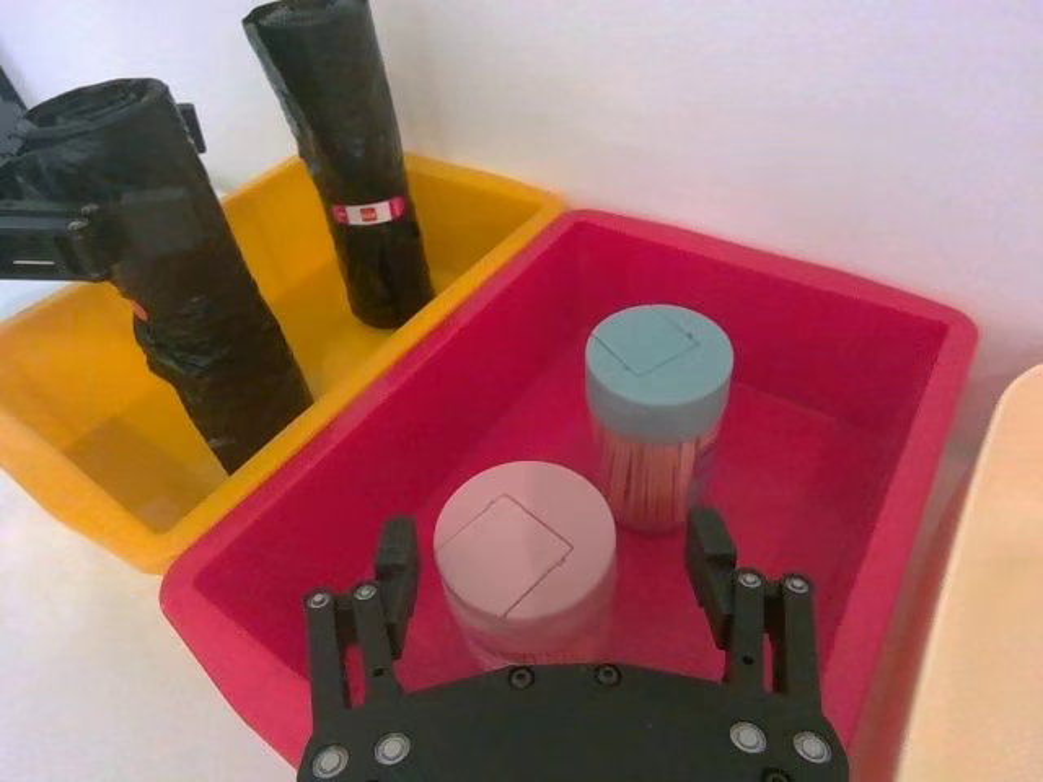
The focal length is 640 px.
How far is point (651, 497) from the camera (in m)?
0.236
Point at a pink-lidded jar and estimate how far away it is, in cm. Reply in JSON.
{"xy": [512, 579], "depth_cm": 16.1}
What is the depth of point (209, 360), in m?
0.250
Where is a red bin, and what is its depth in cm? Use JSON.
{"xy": [800, 302], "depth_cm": 26.0}
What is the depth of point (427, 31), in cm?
30.6
